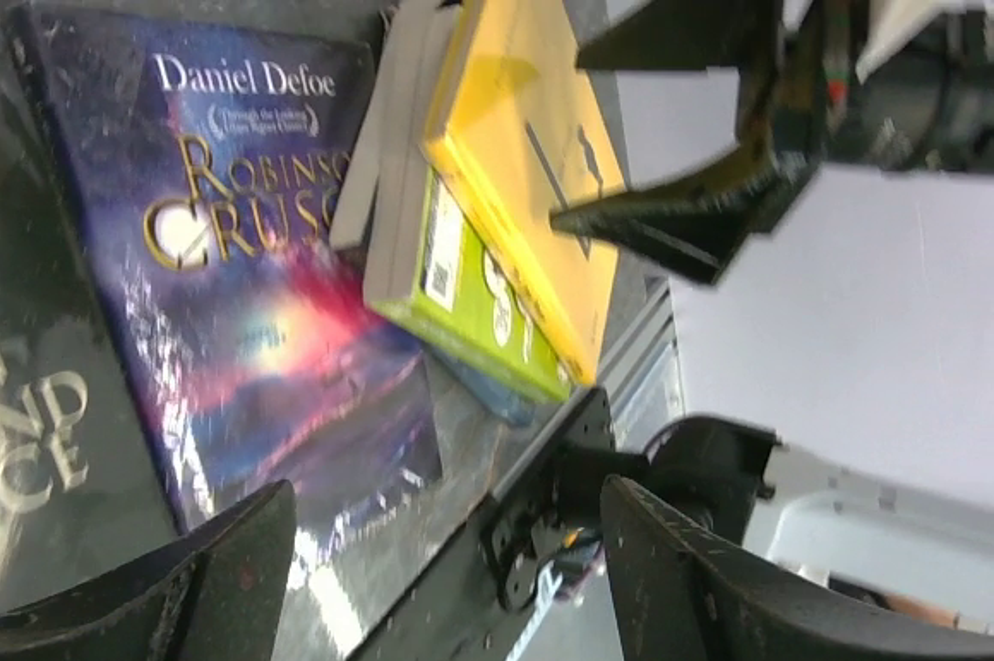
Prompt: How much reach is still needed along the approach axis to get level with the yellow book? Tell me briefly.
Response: Around 20.9 cm to go.

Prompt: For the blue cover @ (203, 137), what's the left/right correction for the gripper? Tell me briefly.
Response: About 8.6 cm left, I think.

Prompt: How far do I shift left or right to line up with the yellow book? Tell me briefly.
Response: 3.0 cm right to line up with the yellow book.

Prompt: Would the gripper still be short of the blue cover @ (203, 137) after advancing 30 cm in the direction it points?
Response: No.

